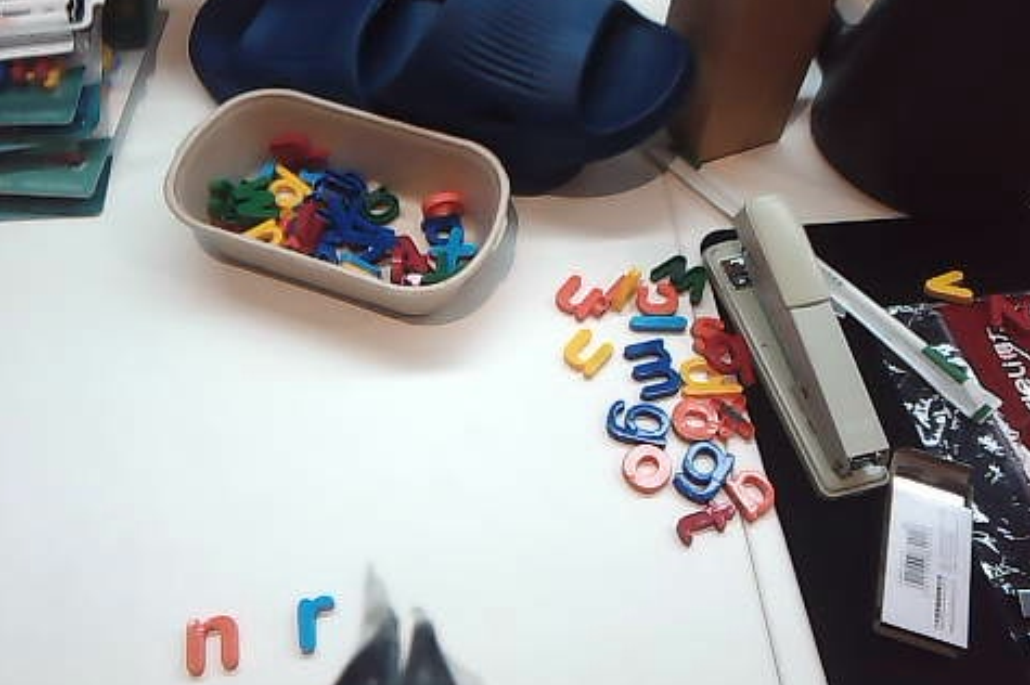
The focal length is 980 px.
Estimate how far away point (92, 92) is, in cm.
61.4
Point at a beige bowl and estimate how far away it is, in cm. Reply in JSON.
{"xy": [402, 157], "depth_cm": 59.2}
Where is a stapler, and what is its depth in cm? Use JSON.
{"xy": [768, 280], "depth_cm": 51.8}
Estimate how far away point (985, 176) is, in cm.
58.1
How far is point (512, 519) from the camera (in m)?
0.487
